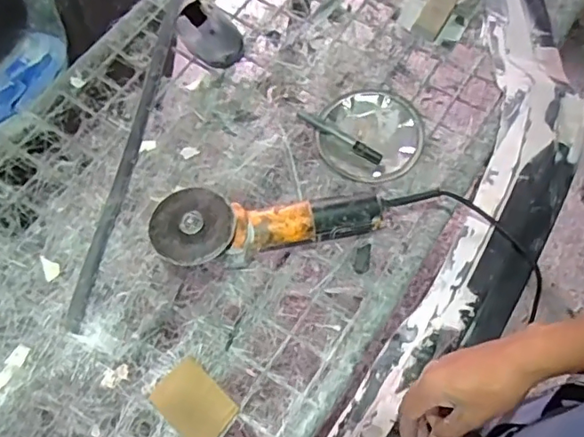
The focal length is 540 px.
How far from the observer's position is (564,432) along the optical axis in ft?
1.171

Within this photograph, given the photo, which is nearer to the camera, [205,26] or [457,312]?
[457,312]

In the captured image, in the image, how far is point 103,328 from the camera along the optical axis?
0.681m

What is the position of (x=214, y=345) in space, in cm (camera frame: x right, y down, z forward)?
(-9.6, 15.9, 66.9)

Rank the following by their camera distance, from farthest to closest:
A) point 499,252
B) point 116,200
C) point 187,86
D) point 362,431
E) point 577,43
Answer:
point 577,43, point 187,86, point 116,200, point 499,252, point 362,431

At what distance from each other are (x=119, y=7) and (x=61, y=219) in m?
0.575

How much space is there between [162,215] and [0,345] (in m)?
0.267

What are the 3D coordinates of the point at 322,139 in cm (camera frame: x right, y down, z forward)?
(4.4, -11.4, 77.9)

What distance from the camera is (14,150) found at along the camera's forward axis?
790 mm

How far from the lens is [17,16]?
2.932 feet

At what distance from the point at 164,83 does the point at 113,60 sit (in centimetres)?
10.3

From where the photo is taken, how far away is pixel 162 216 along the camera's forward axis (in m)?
0.652

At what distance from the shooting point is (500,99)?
78.8 centimetres

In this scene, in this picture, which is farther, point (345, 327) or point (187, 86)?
point (187, 86)

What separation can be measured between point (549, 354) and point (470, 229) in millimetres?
253

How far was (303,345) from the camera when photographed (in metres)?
0.663

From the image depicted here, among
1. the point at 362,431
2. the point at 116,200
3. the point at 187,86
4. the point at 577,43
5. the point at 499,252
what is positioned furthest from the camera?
the point at 577,43

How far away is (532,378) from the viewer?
439 mm

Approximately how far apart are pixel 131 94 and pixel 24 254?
11.26 inches

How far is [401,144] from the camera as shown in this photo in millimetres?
774

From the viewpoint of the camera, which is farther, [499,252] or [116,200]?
[116,200]

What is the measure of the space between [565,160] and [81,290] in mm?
659

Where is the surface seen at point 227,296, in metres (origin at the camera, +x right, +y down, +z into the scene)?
(-0.084, 0.101, 0.699)
